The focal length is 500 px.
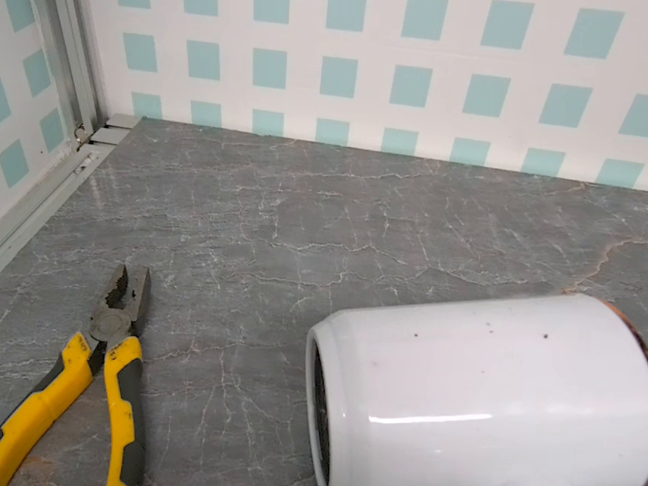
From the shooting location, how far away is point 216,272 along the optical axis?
29.6cm

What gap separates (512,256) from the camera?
0.34 meters

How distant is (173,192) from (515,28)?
276 millimetres

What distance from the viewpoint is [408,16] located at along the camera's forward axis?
1.335 feet

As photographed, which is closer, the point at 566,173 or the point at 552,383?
the point at 552,383

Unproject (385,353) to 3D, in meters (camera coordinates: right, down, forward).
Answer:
(0.020, 0.036, 0.171)

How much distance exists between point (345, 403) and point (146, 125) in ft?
1.11

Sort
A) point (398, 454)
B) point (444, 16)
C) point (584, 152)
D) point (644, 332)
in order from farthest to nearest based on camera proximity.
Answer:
point (584, 152)
point (444, 16)
point (644, 332)
point (398, 454)

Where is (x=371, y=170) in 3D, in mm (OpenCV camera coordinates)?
(34, -51, 401)

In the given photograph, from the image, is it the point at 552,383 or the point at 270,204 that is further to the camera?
the point at 270,204

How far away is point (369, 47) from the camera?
421mm

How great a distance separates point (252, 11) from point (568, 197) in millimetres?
278

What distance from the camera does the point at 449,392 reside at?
16.7 centimetres

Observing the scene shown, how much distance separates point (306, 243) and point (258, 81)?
0.18 metres

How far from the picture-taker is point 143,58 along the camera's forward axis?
447 millimetres

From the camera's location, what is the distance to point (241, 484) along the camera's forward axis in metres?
0.20

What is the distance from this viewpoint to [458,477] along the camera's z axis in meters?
0.16

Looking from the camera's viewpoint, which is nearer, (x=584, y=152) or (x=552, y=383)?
(x=552, y=383)

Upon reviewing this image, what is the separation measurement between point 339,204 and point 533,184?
0.15m

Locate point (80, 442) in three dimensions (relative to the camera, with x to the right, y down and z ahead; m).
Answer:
(-0.107, 0.082, 0.203)

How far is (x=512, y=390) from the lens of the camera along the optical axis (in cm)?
16.9

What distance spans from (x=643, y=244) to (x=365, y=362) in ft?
0.90

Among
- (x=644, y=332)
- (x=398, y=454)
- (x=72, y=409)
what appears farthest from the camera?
(x=644, y=332)
